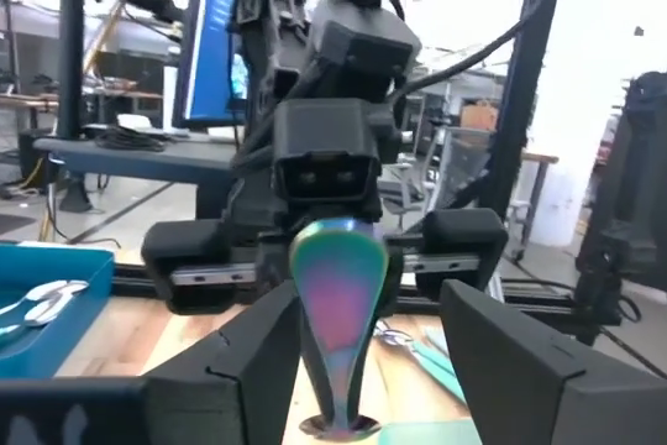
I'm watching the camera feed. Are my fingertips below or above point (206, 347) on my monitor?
Above.
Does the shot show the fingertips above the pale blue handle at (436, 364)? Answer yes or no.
Yes.
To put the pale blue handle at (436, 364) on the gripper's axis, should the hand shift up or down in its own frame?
down
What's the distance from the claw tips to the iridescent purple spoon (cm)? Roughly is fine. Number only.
4
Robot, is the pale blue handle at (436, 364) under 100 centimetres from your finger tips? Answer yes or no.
Yes.
